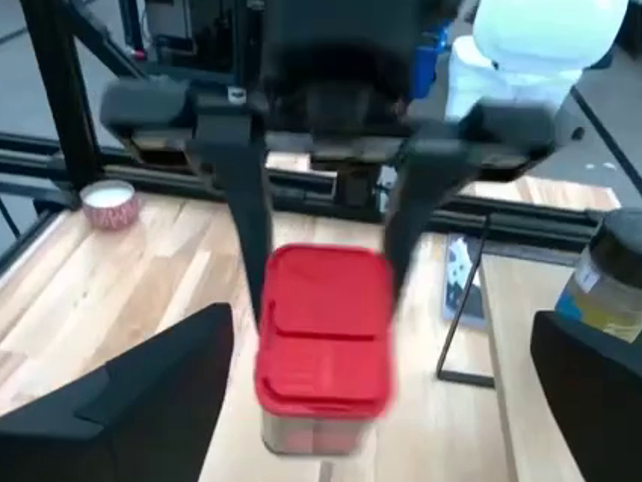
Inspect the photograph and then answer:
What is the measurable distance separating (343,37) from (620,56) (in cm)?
461.6

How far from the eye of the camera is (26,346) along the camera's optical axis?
1.513 ft

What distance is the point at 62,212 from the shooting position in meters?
0.622

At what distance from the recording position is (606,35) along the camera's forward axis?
57.48 inches

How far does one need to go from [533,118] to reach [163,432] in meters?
0.177

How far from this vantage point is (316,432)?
0.178 metres

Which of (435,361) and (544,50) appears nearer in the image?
(435,361)

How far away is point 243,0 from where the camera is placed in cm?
233.7

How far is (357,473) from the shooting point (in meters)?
0.388

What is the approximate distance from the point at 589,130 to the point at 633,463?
10.102 ft

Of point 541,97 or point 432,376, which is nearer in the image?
point 432,376

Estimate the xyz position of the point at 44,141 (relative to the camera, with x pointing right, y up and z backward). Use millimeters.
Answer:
(-393, 142, -711)

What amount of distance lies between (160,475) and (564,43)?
5.653 ft

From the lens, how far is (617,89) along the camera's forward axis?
3.247m

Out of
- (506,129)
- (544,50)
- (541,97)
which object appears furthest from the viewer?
(541,97)

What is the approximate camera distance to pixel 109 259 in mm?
562

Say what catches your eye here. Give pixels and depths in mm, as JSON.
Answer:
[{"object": "tin", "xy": [325, 346], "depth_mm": 174}]

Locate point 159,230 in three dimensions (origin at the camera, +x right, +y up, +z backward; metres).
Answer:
(-0.197, 0.013, -0.607)
